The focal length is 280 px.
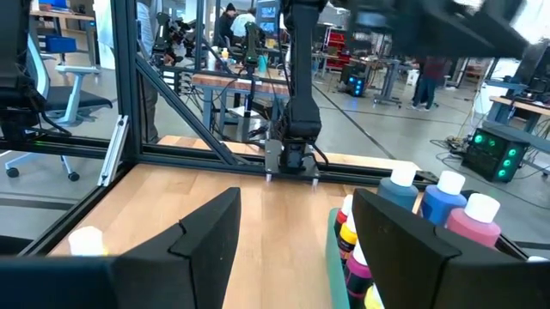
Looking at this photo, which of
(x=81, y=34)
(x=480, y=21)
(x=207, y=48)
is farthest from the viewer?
(x=81, y=34)

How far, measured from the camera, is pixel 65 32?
4.809 m

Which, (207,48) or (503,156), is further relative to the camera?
(503,156)

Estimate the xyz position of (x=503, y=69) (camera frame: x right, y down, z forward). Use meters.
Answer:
(3.059, -1.111, 3.685)

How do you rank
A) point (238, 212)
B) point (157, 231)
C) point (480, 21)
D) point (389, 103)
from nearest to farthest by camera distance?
1. point (238, 212)
2. point (480, 21)
3. point (157, 231)
4. point (389, 103)

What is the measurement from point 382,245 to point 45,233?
485 millimetres

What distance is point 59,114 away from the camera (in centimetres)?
195.3

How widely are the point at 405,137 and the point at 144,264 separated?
172.42 inches

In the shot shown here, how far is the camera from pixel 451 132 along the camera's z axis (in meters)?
4.583

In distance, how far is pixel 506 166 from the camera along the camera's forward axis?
2920 mm

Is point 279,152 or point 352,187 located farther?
point 279,152

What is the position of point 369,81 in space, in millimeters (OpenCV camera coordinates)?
(2065, -1545, 6022)

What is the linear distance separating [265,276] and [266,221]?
0.410 ft

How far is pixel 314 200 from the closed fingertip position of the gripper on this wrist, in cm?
47.7

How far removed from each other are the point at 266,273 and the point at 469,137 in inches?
161.80

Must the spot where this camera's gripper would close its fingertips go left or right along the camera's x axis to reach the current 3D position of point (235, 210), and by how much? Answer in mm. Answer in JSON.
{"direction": "left", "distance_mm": 23}

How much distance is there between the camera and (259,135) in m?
2.770

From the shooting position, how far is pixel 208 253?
68mm

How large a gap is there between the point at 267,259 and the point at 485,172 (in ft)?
11.599

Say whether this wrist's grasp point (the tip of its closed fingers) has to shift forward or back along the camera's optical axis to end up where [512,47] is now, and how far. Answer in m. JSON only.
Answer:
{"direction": "forward", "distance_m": 0.112}

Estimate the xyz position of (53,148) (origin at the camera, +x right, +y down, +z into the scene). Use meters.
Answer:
(-0.484, -0.010, 0.609)

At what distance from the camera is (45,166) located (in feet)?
7.030

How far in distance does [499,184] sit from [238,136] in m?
2.798

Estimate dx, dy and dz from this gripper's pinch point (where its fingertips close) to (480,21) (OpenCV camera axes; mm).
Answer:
(169, -132, 130)

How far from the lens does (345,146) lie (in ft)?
11.124

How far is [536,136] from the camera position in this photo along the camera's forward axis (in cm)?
286.1

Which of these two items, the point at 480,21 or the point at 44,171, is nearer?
the point at 480,21
